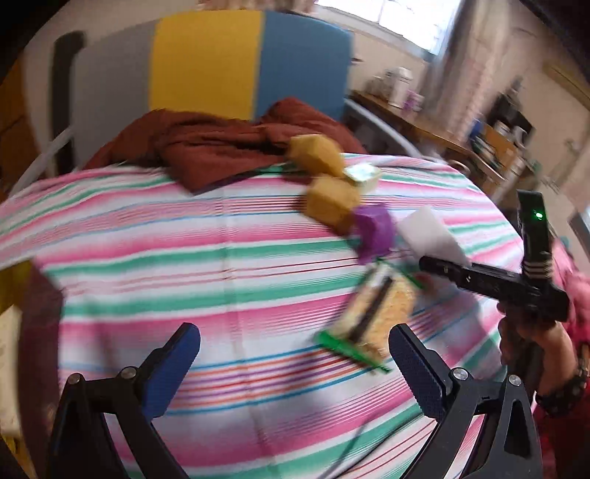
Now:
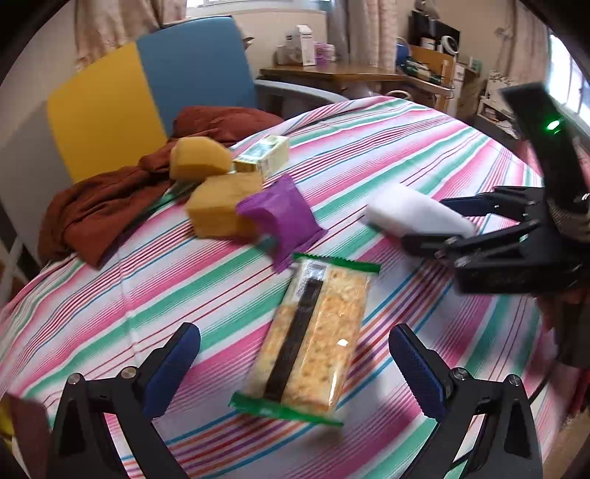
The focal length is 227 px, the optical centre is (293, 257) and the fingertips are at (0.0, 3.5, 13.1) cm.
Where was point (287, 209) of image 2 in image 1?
[384, 227]
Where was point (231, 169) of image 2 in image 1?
[342, 177]
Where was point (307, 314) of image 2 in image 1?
[382, 296]
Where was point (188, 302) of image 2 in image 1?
[287, 257]
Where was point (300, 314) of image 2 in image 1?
[380, 294]
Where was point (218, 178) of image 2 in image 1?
[334, 179]
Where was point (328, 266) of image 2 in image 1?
[399, 273]
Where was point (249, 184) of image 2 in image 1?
[355, 195]
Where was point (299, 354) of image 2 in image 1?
[373, 318]
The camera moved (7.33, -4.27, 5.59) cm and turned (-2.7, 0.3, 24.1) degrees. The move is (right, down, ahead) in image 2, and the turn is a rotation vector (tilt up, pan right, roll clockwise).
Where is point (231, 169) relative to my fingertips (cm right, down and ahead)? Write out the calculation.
In image 1: (342, 177)
Lens distortion: too large to triangulate
Depth: about 21.3 cm
Right of the camera: about -6.3 cm
Down from the camera: about -9.0 cm
From the fingertips = (right, down, depth) - fingertips = (-6.3, -9.0, 21.3) - (0.0, 3.5, 13.1) = (-6.3, -12.5, 8.2) cm
If I closed now, would that point be between the fingertips? no
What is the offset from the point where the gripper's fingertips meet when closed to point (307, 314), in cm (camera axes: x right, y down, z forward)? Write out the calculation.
In image 1: (382, 296)
Lens distortion: too large to triangulate
Depth: about 12.8 cm
Right of the camera = (x - centre x) * depth / focal length = (307 - 293) * 12.8 / 227 = 0.8 cm
Down from the camera = (y - centre y) * depth / focal length = (314 - 257) * 12.8 / 227 = 3.2 cm
From the fingertips = (right, down, depth) - fingertips = (0.8, 3.2, 12.8) - (0.0, 3.5, 13.1) = (0.8, -0.3, -0.3) cm
If I closed now, would that point be between the fingertips? yes
